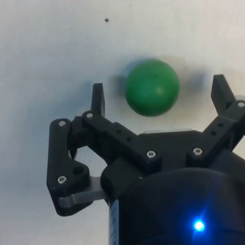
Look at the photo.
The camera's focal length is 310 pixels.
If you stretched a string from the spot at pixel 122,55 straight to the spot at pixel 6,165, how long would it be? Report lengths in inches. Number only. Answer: 7.0
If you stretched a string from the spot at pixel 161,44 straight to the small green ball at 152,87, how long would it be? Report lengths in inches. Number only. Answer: 1.7
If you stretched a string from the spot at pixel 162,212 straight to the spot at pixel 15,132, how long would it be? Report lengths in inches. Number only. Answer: 9.3
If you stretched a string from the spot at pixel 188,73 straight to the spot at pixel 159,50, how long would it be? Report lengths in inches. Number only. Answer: 1.3
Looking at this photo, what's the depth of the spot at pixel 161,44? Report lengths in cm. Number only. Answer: 24.7
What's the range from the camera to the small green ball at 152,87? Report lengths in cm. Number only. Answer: 22.5
